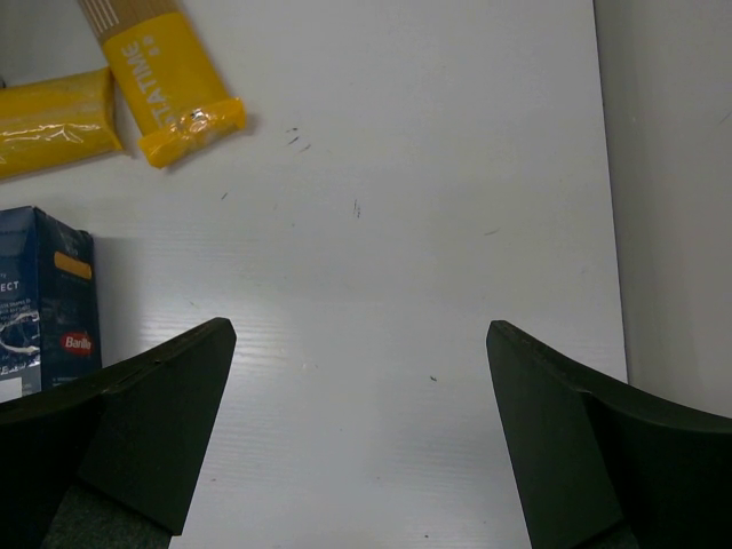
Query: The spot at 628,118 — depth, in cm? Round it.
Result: It's 42 cm away.
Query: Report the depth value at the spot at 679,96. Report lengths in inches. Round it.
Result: It's roughly 15 in from the lens.
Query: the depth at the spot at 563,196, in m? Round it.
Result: Depth: 0.41 m.
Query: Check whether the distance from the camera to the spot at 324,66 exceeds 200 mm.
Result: Yes.
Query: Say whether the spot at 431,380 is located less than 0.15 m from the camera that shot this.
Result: No.
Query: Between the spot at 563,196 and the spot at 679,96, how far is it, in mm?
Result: It comes to 120 mm.
